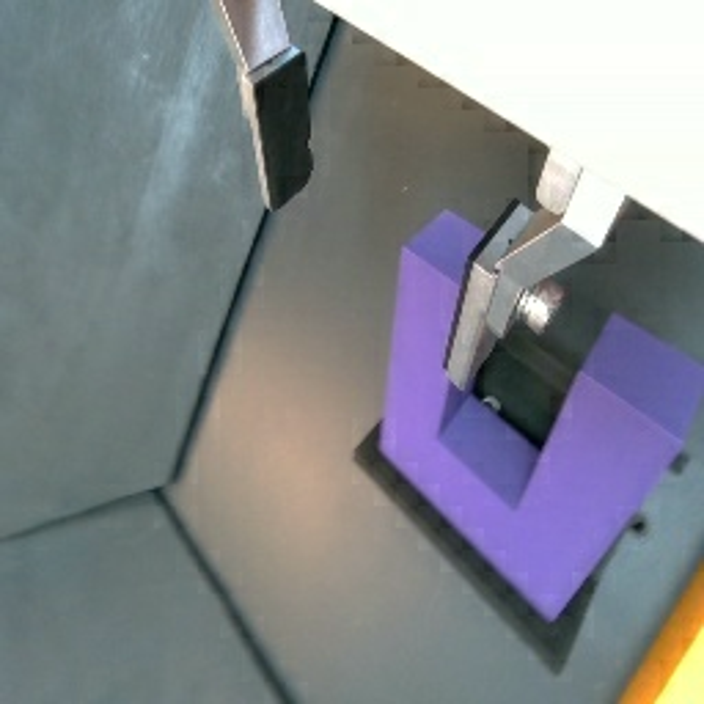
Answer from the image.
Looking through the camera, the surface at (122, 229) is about 0.31 metres away.
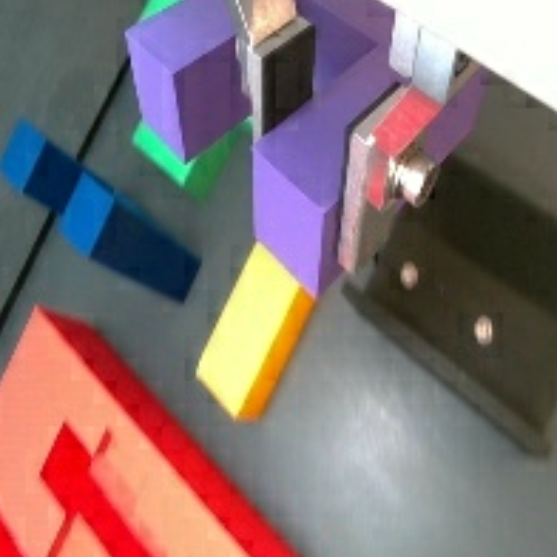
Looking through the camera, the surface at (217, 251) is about 0.34 metres away.
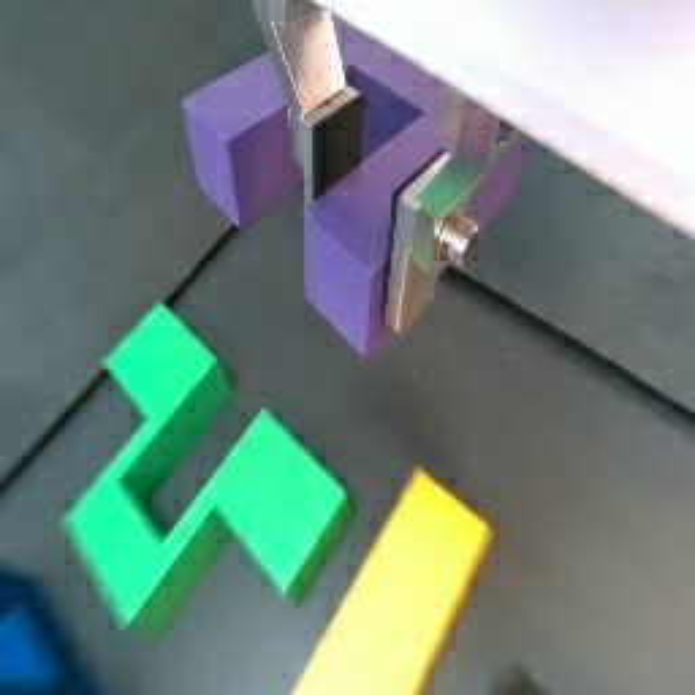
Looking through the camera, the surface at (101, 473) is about 0.26 metres away.
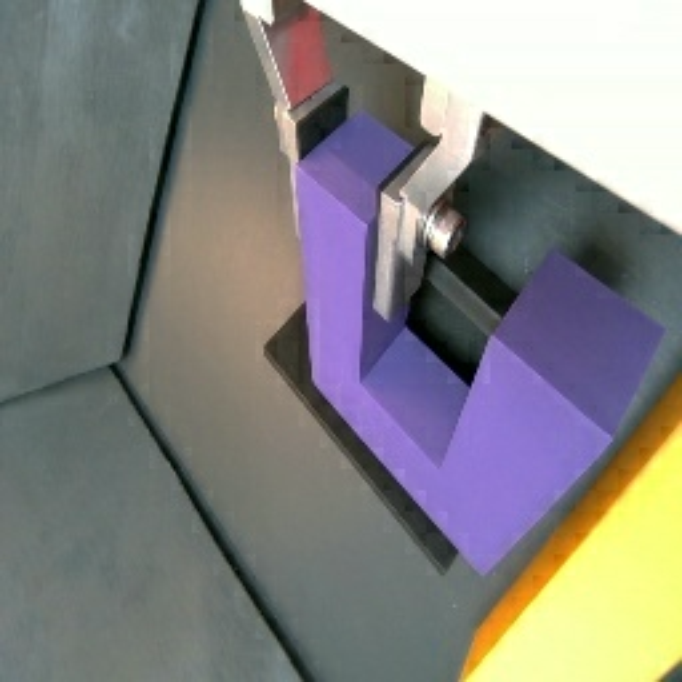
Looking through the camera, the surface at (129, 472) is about 0.34 metres away.
